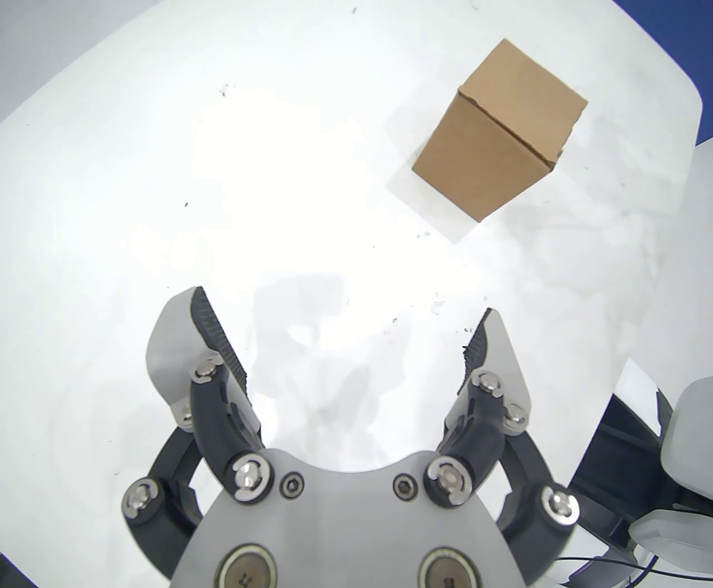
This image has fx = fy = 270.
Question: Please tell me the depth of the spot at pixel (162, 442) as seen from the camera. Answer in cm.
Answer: 18.0 cm

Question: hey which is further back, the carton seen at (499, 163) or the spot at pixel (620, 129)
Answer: The spot at pixel (620, 129)

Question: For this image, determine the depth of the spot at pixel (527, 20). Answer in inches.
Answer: 12.1 in

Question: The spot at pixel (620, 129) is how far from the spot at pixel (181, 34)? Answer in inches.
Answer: 20.1 in

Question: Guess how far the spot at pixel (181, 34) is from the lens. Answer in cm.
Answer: 23.0 cm

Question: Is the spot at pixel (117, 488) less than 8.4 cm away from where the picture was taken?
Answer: No

